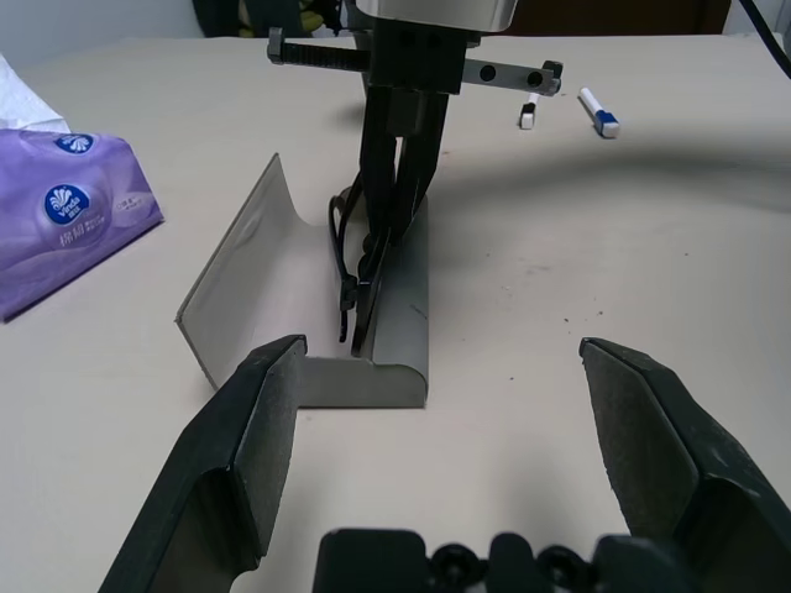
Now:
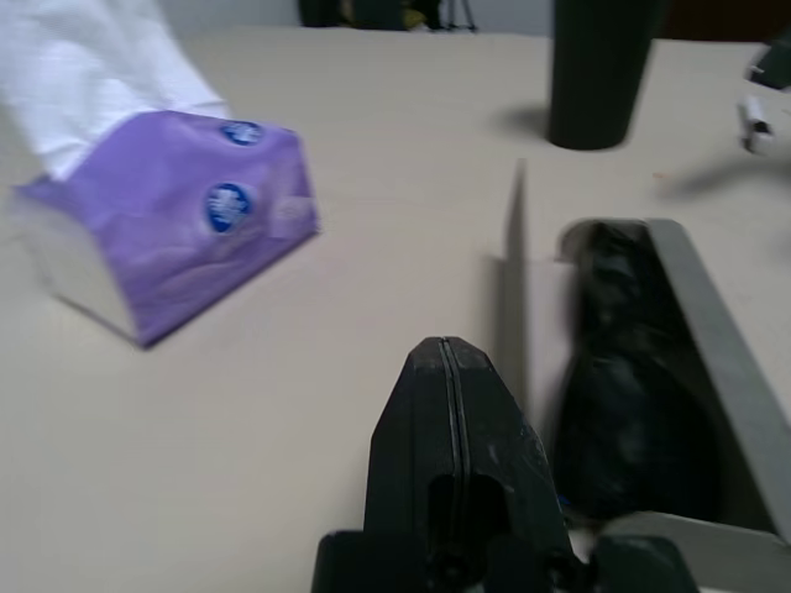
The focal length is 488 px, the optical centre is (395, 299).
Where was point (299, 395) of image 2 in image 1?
[124, 338]
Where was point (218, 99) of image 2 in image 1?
[57, 117]
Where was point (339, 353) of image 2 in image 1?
[160, 306]
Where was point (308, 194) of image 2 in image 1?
[147, 189]
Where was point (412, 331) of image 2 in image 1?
hidden
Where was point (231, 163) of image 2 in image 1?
[65, 168]
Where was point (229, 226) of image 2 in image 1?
[67, 219]
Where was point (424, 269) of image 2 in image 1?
hidden
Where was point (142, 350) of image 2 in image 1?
[4, 322]
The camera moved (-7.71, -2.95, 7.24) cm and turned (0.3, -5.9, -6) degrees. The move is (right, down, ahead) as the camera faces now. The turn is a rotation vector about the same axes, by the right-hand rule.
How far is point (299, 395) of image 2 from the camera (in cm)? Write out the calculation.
Match in image 1: (124, 338)
Lens distortion: small
Without the rotation = (124, 338) rotated by (-0.3, 5.9, 6) degrees = (184, 314)
Parallax in x = 184 − 299 = -115 px
Pixels from centre = 184 − 395 = -211 px
Depth = (focal length × move right − pixels from centre × move ahead) / parallax = (488 × (-7.71) − (-211) × 7.24) / (-115) = (-3762.48 − (-1527.64)) / (-115) = -2234.84 / (-115) = 19.4 cm
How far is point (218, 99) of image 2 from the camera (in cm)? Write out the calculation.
Match in image 1: (57, 117)
Lens distortion: small
Without the rotation = (57, 117) rotated by (-0.3, 5.9, 6) degrees = (146, 101)
Parallax in x = 146 − 218 = -72 px
Pixels from centre = 146 − 395 = -249 px
Depth = (focal length × move right − pixels from centre × move ahead) / parallax = (488 × (-7.71) − (-249) × 7.24) / (-72) = (-3762.48 − (-1802.76)) / (-72) = -1959.72 / (-72) = 27.2 cm
